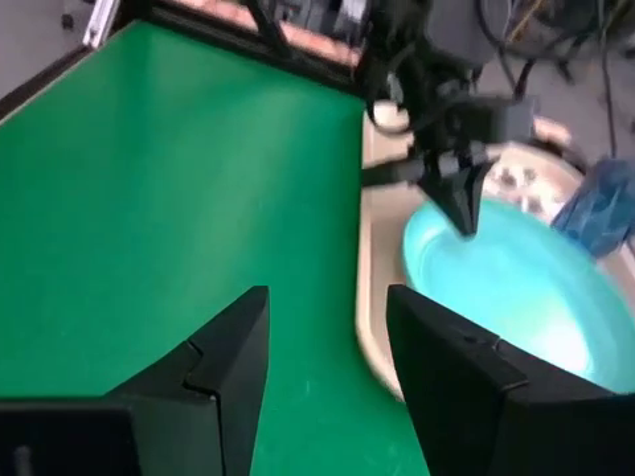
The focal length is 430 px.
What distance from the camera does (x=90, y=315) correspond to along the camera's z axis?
0.299 metres

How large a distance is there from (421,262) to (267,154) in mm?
207

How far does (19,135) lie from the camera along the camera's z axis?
39.1 cm

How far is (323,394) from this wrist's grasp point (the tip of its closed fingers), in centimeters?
22.7

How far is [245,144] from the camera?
48.9 cm

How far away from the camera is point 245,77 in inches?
23.30

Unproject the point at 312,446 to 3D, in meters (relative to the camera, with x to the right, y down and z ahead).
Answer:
(-0.003, 0.139, 0.288)

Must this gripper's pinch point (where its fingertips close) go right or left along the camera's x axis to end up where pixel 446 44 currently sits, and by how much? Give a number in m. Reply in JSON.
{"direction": "right", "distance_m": 0.088}

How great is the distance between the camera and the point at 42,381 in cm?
26.1

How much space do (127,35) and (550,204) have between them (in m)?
0.622

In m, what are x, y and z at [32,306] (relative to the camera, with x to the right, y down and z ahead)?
(-0.199, 0.047, 0.290)

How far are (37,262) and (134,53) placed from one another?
35.1cm

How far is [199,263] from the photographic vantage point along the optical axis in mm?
359

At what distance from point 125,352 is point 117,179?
0.178 m

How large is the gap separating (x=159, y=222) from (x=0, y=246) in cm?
11.9

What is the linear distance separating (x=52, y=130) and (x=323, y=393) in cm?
35.6

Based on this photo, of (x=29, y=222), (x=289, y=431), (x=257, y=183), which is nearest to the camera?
(x=289, y=431)

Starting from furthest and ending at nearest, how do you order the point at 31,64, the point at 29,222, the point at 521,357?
the point at 31,64 → the point at 29,222 → the point at 521,357

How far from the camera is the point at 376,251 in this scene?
0.436 metres

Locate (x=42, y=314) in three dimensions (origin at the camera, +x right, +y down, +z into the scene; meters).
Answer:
(-0.190, 0.053, 0.288)

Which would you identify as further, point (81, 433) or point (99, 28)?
point (99, 28)

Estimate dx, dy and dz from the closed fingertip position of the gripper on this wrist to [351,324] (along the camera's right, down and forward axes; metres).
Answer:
(0.022, 0.055, 0.256)

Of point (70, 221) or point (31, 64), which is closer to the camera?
point (70, 221)

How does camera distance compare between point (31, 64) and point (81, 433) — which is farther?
point (31, 64)

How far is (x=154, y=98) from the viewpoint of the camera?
19.53 inches

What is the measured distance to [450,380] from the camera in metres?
0.075

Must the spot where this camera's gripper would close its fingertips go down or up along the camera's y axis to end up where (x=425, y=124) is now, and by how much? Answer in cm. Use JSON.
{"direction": "up", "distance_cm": 11.7}
